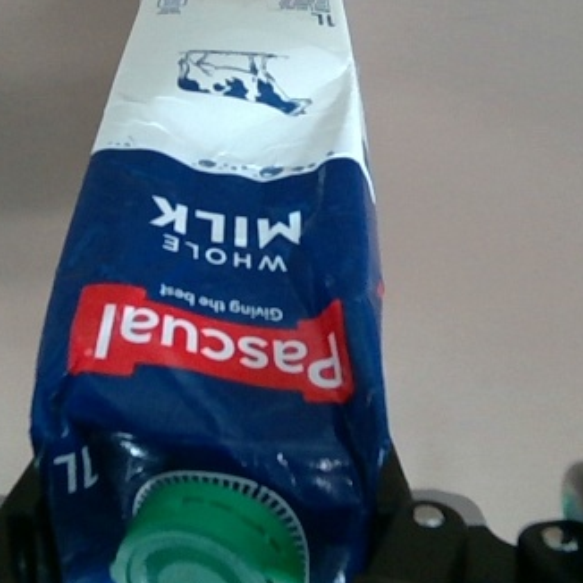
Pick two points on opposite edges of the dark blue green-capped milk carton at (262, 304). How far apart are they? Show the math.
True span ≈ 6.5 cm
Opposite edges: (50, 304), (380, 304)
Span in pixels = 380 - 50 = 330 px
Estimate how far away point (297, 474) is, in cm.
11.2
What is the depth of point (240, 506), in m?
0.110
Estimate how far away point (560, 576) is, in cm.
9.6
